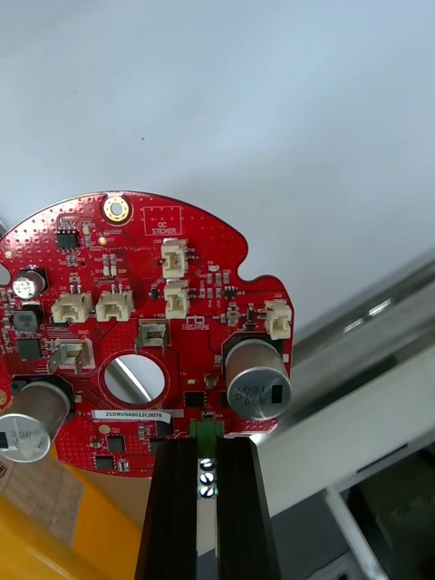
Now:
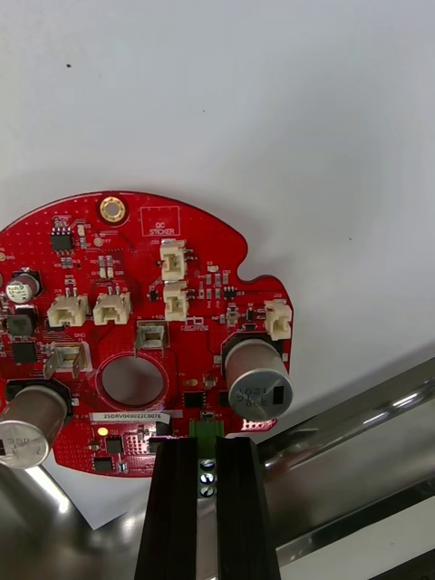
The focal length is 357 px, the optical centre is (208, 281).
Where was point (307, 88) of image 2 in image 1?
[278, 134]
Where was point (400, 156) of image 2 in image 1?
[340, 166]
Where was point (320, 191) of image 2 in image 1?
[293, 192]
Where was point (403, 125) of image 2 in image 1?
[340, 148]
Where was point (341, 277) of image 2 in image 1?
[313, 244]
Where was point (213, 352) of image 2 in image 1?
moved
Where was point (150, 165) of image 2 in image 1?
[192, 188]
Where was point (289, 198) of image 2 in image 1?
[275, 199]
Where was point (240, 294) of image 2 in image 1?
moved
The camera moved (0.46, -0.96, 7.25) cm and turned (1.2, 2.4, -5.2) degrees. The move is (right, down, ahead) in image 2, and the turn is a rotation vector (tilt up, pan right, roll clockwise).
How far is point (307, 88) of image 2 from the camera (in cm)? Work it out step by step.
In image 1: (278, 134)
Lens distortion: small
With the camera's turn undone = (278, 134) rotated by (-1.2, -2.4, 5.2) degrees = (275, 150)
Shift in y = 150 − 88 = 62 px
Pixels from centre = 150 − 281 = -131 px
Depth = (focal length × move down − pixels from centre × move ahead) ÷ shift = (357 × (-0.96) − (-131) × 7.25) ÷ 62 = (-342.72 − (-949.75)) ÷ 62 = 607.03 ÷ 62 = 9.8 cm
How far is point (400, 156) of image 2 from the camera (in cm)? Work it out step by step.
In image 1: (340, 166)
Lens distortion: small
With the camera's turn undone = (340, 166) rotated by (-1.2, -2.4, 5.2) degrees = (332, 187)
Shift in x = 332 − 400 = -68 px
Pixels from centre = 332 − 208 = 124 px
Depth = (focal length × move right − pixels from centre × move ahead) ÷ shift = (357 × 0.46 − 124 × 7.25) ÷ (-68) = (164.22 − 899) ÷ (-68) = -734.78 ÷ (-68) = 10.8 cm
